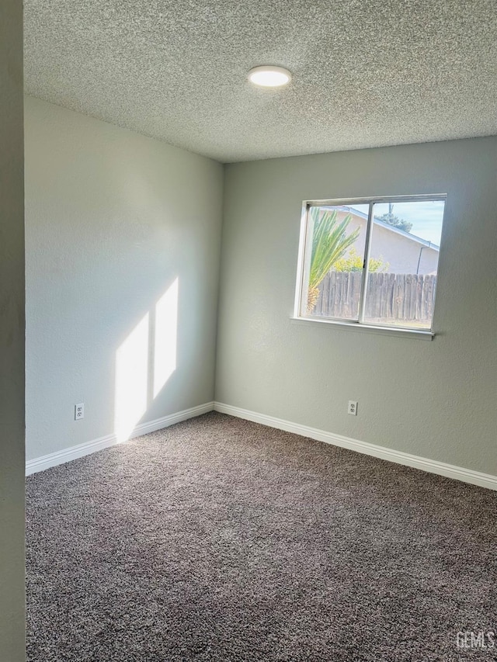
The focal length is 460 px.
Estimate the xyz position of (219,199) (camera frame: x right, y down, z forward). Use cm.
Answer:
(-27, -123, 434)

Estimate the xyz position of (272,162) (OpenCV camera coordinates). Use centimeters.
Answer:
(21, -147, 405)

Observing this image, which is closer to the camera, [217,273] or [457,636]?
[457,636]

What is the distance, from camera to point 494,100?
2.45 meters

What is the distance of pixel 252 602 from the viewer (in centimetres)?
198

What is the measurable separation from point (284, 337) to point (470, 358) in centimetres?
152

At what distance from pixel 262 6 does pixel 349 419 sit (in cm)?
294

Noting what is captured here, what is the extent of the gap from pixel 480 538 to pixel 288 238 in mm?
2603

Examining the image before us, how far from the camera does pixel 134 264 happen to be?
361cm

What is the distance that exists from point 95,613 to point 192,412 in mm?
2520

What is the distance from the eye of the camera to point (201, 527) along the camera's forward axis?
254cm

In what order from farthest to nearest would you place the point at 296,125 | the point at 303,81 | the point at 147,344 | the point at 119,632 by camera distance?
1. the point at 147,344
2. the point at 296,125
3. the point at 303,81
4. the point at 119,632

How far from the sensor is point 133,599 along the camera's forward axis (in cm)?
196

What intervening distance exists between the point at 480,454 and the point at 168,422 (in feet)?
8.13

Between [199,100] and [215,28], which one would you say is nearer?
[215,28]

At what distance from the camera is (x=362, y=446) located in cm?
373

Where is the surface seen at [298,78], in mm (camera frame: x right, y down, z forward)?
(248, -1252, 2303)

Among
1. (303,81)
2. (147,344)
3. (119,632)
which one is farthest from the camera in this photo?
(147,344)

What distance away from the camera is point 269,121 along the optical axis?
3025 millimetres

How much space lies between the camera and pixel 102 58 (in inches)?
86.0

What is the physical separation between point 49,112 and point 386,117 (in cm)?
209

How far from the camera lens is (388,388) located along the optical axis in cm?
359

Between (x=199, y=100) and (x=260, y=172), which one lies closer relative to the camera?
(x=199, y=100)
